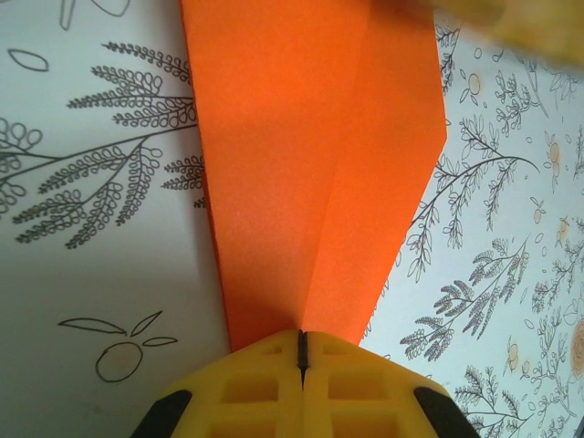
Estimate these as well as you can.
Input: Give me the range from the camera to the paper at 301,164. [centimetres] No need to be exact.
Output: Roughly 9 centimetres
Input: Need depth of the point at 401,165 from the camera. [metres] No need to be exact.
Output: Roughly 0.12 metres
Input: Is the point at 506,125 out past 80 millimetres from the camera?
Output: Yes
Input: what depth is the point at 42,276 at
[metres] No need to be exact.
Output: Roughly 0.06 metres
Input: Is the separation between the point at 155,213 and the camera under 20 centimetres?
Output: Yes
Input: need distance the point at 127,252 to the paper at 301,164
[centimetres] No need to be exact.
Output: Roughly 4 centimetres
